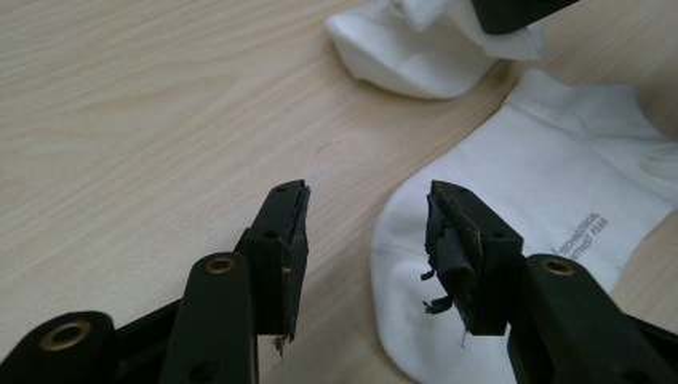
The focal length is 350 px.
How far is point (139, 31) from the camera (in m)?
0.180
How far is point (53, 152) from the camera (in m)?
0.140
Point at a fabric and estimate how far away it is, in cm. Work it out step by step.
Location: (427, 63)
Edge pixels: (338, 49), (544, 49)
Size in the image = 544 - 338 = 206 px
Actual size: about 9.5 cm
Distance from the camera = focal length * actual size / size in the image = 350 * 9.5 / 206 = 16.1 cm
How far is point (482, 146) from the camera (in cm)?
15.5
